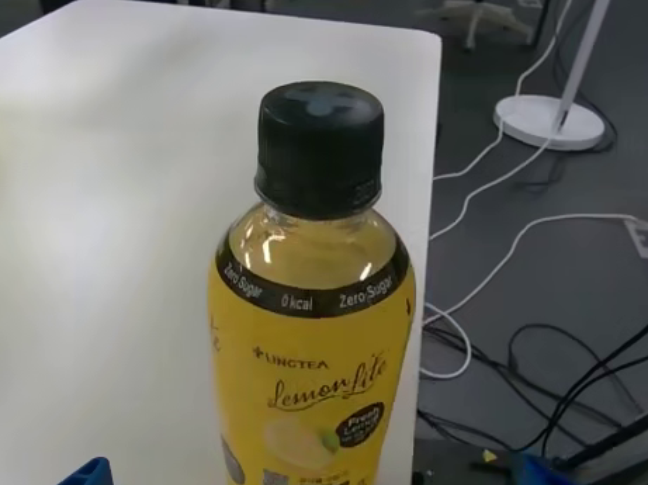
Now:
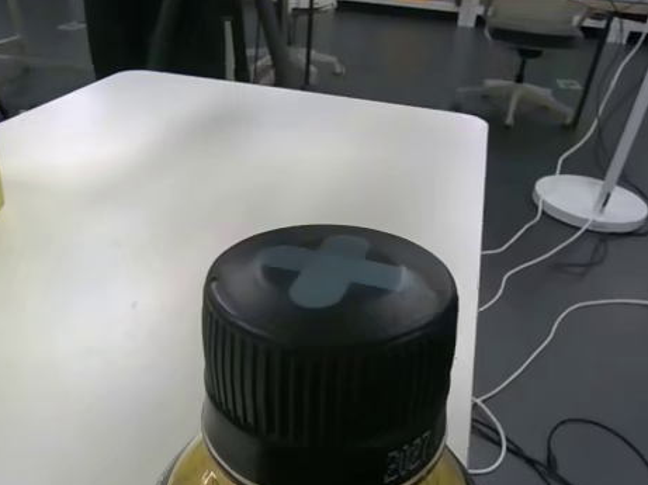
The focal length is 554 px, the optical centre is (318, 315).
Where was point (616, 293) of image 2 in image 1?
[572, 208]
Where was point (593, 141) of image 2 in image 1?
[552, 59]
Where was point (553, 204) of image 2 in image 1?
[513, 125]
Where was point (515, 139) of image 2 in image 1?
[475, 62]
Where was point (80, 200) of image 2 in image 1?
[63, 123]
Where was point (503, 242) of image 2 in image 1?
[465, 165]
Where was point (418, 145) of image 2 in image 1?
[376, 61]
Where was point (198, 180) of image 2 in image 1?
[172, 101]
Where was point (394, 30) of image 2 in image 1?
out of view
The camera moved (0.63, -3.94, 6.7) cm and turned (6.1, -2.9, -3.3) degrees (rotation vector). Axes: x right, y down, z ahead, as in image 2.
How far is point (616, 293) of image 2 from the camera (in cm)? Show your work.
In image 1: (572, 208)
Lens distortion: small
With the camera's turn undone = (572, 208) rotated by (-6.1, 2.9, 3.3) degrees = (607, 282)
Shift in y = 282 − 293 = -11 px
Pixels from centre = 282 − 315 = -33 px
Depth = (focal length × move down − pixels from centre × move ahead) / shift = (554 × (-3.94) − (-33) × 6.7) / (-11) = (-2182.76 − (-221.1)) / (-11) = -1961.66 / (-11) = 178.3 cm
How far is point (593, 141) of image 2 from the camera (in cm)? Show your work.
In image 1: (552, 59)
Lens distortion: small
With the camera's turn undone = (552, 59) rotated by (-6.1, 2.9, 3.3) degrees = (588, 137)
Shift in x = 588 − 593 = -5 px, too small to triangulate
Depth ≈ 300.7 cm
